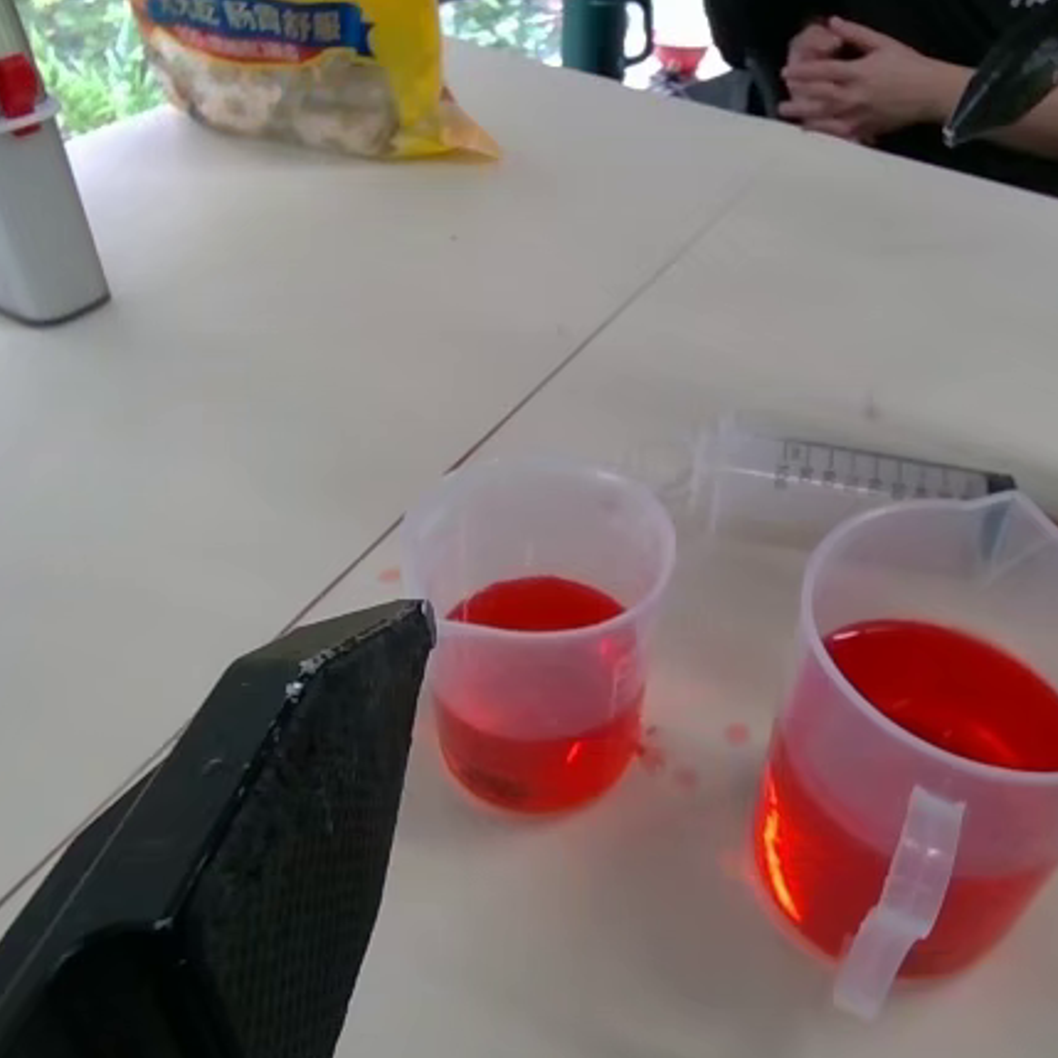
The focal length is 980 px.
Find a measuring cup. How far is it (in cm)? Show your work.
Location: (541, 561)
Opposite edges: (537, 459), (537, 812)
Size in pixels = 812 − 459 = 353 px
Physical size ≈ 10.6 cm
Depth = focal length × physical size ÷ size in pixels = 980 × 10.6 ÷ 353 = 29.4 cm
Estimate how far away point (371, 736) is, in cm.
8.3
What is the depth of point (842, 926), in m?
0.26
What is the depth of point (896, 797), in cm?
21.5
